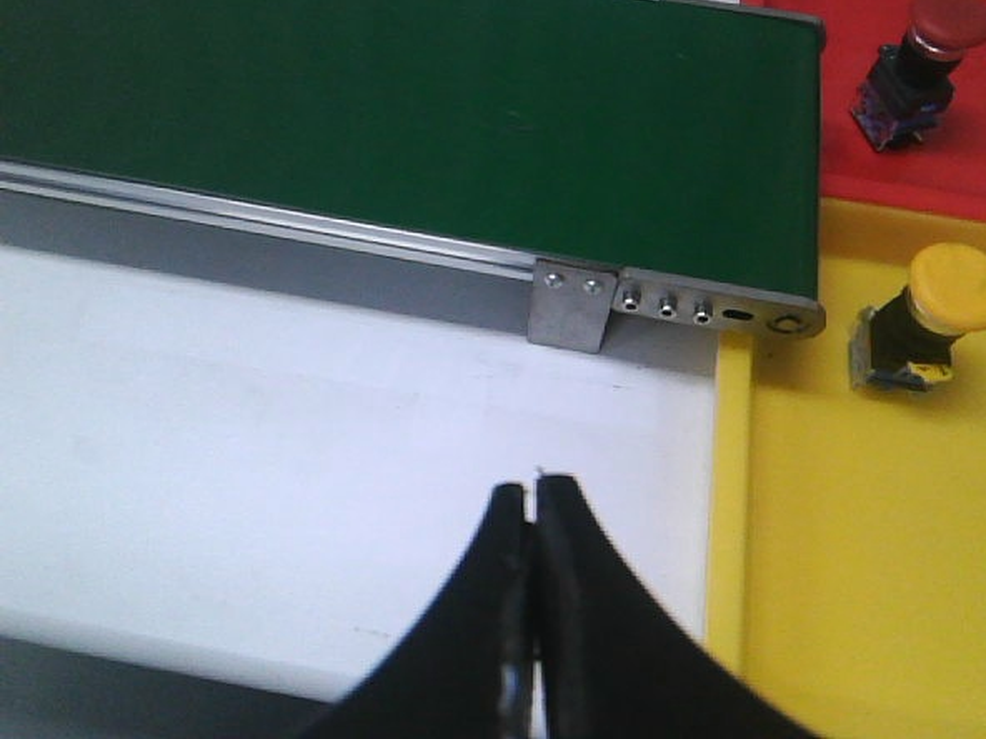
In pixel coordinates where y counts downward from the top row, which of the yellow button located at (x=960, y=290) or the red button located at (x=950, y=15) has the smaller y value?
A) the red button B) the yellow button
A) the red button

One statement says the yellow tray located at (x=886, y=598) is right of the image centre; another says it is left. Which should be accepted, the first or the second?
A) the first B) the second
A) the first

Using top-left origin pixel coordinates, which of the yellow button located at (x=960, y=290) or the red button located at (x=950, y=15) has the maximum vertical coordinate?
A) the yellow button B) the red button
A) the yellow button

